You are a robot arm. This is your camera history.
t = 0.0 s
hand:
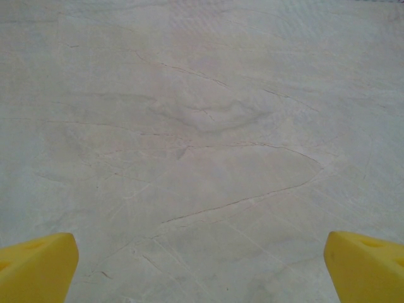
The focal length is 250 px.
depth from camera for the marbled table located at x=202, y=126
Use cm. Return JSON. {"result_cm": 19.6}
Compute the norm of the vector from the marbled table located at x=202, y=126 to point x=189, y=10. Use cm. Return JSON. {"result_cm": 19.9}
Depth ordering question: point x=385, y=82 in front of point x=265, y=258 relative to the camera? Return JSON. {"result": false}
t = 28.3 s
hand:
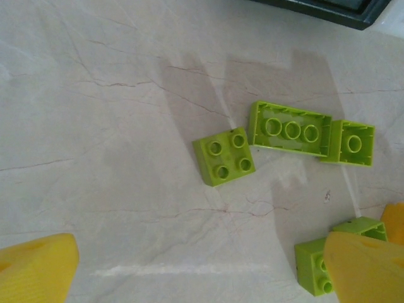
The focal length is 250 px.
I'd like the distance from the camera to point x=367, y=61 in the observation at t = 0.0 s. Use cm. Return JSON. {"result_cm": 25.9}
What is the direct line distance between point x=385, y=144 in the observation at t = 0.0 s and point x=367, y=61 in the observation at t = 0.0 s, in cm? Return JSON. {"result_cm": 11.8}
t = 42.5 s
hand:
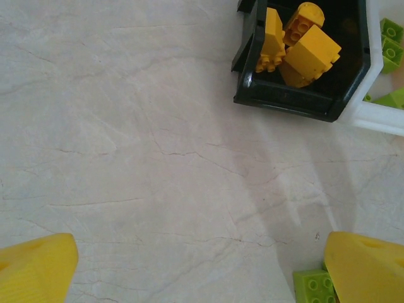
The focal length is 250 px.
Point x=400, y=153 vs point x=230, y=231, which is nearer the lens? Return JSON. {"result": "point x=230, y=231"}
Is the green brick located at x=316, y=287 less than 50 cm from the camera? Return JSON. {"result": true}
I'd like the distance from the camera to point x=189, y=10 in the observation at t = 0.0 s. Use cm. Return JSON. {"result_cm": 31.3}
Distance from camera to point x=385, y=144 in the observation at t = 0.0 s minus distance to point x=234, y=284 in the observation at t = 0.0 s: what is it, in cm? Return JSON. {"result_cm": 6.1}
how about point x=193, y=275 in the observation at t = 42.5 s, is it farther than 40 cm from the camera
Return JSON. {"result": false}
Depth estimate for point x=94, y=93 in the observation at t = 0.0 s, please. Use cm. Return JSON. {"result_cm": 21.4}
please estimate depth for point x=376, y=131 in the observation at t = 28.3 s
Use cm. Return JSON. {"result_cm": 21.5}
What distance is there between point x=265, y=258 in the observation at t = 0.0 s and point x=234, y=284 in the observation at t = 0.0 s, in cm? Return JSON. {"result_cm": 2.3}
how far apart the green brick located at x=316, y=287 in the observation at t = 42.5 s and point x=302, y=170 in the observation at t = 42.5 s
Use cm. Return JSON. {"result_cm": 12.1}
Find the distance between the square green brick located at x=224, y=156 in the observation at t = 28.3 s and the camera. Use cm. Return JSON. {"result_cm": 15.8}
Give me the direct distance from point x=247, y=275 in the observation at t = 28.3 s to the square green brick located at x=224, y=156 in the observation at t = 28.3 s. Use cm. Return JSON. {"result_cm": 9.3}
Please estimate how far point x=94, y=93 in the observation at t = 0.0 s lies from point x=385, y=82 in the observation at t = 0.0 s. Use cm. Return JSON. {"result_cm": 27.3}
